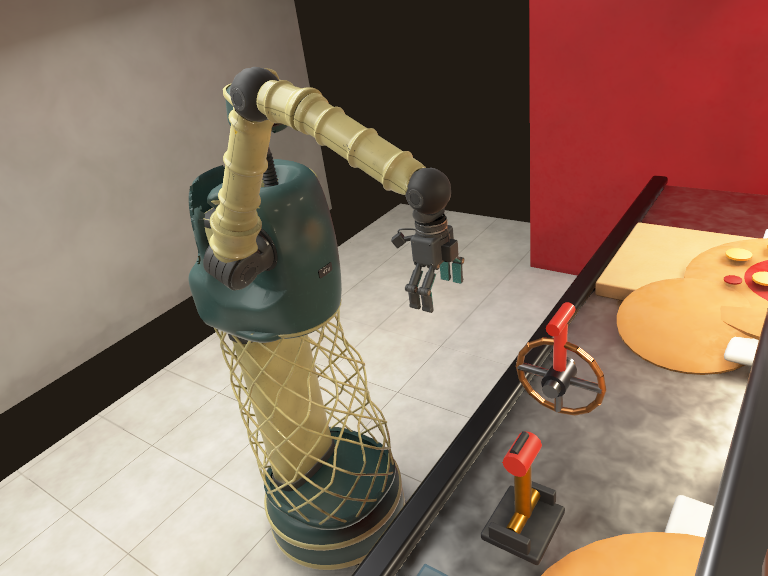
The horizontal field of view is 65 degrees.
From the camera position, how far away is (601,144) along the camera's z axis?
11.261 feet

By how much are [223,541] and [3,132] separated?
238.3cm

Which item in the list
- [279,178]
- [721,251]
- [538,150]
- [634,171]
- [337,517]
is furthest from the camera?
[538,150]

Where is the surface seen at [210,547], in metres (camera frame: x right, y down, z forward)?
(-0.711, 1.064, 2.464)

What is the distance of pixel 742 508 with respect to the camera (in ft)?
1.162

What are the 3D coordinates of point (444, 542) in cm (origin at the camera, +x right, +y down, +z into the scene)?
(12.9, 54.4, 128.5)

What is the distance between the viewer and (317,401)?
2.381 m

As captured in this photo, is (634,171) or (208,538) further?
(634,171)

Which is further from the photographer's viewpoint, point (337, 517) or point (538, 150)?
point (538, 150)

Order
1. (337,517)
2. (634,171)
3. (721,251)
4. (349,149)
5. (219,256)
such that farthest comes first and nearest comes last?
(634,171)
(337,517)
(721,251)
(219,256)
(349,149)

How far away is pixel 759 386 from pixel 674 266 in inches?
68.37

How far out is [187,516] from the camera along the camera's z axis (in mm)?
2618

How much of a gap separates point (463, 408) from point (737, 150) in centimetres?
191.0

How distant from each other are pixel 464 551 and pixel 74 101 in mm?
3307

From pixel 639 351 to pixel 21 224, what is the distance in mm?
3203

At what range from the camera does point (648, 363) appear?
169.8cm

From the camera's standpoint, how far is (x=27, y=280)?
3398 millimetres

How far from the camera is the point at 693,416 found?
4.939 ft

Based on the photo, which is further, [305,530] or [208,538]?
[208,538]

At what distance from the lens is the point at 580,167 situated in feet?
11.709

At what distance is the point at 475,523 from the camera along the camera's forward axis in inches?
51.82

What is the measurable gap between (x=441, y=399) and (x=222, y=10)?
9.865 ft

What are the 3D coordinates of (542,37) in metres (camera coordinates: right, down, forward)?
(0.879, -1.389, 3.335)
